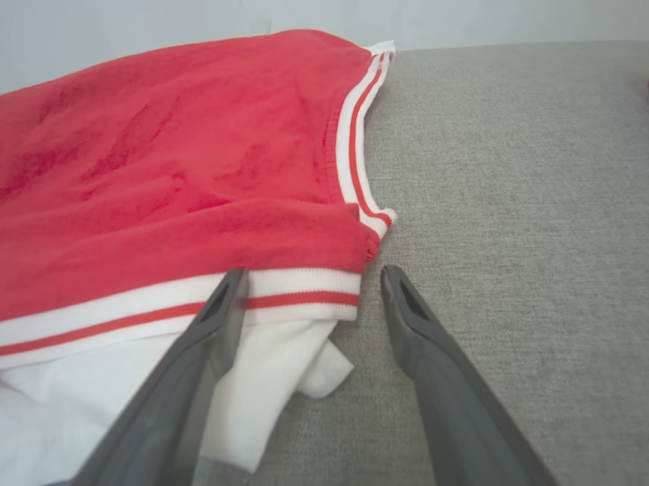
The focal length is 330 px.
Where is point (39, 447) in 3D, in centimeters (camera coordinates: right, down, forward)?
(-8.8, 6.3, 9.4)

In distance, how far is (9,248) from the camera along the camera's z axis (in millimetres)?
144

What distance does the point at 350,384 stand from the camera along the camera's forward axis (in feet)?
0.343

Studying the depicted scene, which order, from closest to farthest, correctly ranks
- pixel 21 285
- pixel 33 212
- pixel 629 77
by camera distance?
pixel 21 285
pixel 33 212
pixel 629 77

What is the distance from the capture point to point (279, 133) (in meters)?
0.194

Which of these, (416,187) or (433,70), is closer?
(416,187)

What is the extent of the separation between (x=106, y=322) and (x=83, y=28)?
59.9cm

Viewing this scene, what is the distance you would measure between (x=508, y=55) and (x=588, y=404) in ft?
0.927

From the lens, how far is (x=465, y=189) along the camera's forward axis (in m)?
0.157

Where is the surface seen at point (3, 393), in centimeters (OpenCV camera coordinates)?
(-11.1, 5.2, 10.6)

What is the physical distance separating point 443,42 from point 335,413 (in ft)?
1.737

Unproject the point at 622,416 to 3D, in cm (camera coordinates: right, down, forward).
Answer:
(8.9, 5.1, 9.0)

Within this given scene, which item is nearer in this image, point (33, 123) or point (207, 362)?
point (207, 362)

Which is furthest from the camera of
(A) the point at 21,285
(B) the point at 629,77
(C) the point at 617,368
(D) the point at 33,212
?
(B) the point at 629,77

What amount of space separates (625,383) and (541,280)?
0.134 ft

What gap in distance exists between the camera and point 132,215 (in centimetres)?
15.5

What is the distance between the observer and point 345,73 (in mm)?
229

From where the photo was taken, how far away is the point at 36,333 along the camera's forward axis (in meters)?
0.115

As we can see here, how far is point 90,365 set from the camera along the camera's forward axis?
0.351 feet

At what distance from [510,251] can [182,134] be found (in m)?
0.189

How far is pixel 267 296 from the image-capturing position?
0.111m
